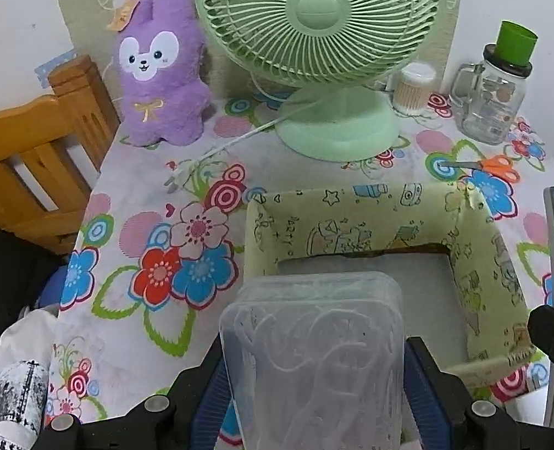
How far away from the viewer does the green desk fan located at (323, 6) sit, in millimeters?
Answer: 226 millimeters, roughly.
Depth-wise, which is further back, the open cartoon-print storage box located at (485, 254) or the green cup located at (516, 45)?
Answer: The green cup is the farther one.
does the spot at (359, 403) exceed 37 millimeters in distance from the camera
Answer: yes
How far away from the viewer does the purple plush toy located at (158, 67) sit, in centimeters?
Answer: Roughly 39.1 centimeters from the viewpoint.
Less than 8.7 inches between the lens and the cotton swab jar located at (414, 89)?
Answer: no
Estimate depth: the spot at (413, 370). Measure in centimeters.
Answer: Around 8.7 centimeters.
